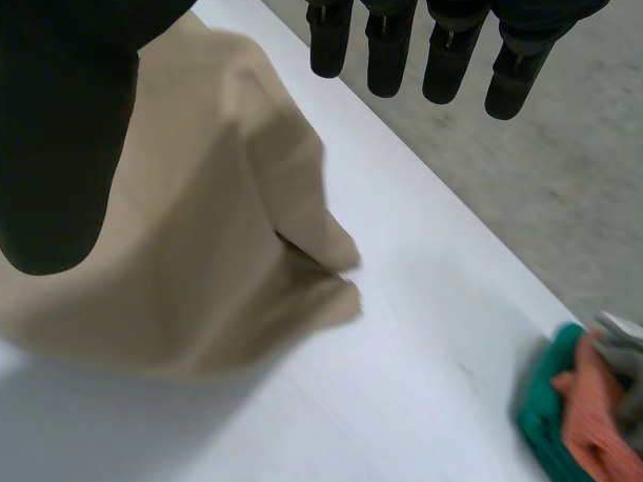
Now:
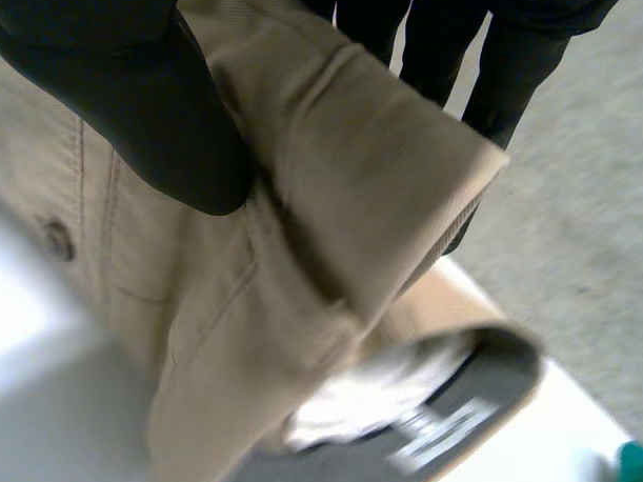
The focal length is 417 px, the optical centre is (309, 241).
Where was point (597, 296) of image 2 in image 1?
[567, 200]
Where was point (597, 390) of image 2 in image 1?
[559, 288]
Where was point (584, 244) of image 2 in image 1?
[558, 149]
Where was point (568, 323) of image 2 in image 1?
[539, 227]
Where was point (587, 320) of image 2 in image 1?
[556, 224]
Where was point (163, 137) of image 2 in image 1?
on the gripper
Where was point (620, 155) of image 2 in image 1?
[599, 55]
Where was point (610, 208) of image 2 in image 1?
[585, 112]
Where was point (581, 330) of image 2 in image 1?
[550, 234]
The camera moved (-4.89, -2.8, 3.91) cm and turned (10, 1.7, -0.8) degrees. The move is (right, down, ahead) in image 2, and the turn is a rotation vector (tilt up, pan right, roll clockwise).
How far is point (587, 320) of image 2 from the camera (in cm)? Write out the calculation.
In image 1: (556, 224)
Lens distortion: small
Corrected for the turn = (556, 224) rotated by (-10, -1.7, 0.8) degrees = (541, 300)
Parallax in x = 541 − 587 = -46 px
Pixels from centre = 541 − 309 = 232 px
Depth = (focal length × move right − pixels from centre × move ahead) ÷ parallax = (417 × (-4.89) − 232 × 3.91) ÷ (-46) = (-2039.13 − 907.12) ÷ (-46) = -2946.25 ÷ (-46) = 64.0 cm
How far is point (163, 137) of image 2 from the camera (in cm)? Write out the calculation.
In image 1: it moves with the camera, so can't triangulate
Depth ≈ 7.2 cm
